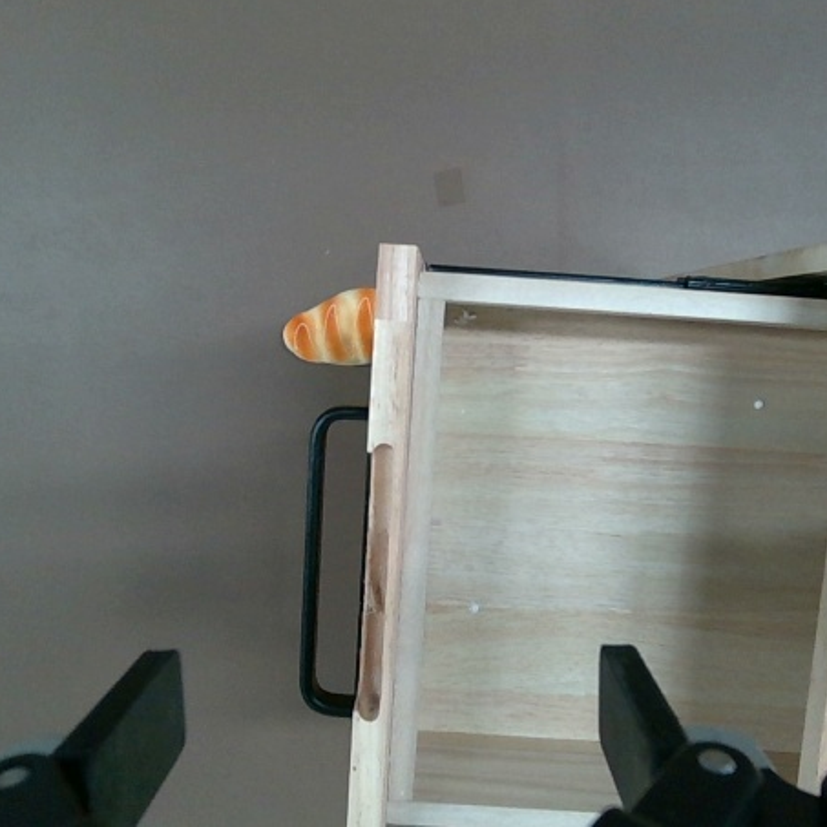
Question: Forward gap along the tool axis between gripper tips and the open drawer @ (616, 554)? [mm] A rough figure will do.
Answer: 250mm.

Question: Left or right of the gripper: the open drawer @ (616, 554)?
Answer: Right.

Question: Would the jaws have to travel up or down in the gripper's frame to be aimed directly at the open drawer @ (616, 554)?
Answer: Down.

